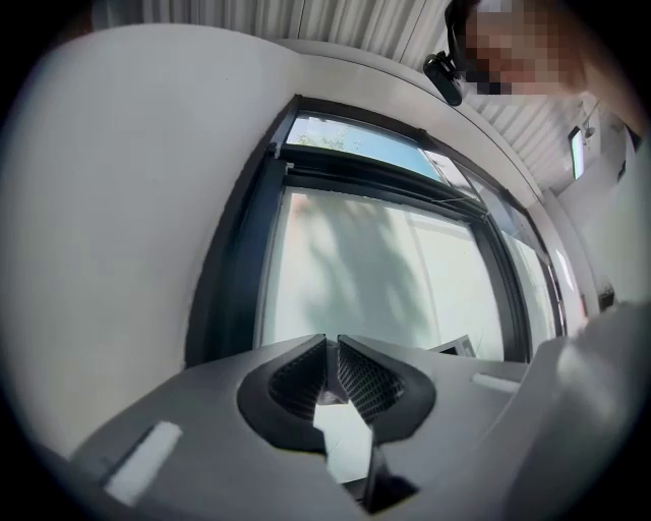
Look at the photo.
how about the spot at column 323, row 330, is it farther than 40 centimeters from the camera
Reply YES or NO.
NO.

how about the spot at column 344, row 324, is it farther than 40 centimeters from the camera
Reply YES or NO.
NO.

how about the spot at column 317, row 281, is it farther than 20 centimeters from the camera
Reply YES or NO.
YES.

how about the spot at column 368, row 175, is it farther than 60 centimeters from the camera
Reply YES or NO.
NO.

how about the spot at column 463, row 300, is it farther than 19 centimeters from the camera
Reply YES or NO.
YES.

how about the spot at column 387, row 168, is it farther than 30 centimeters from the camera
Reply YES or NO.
YES.

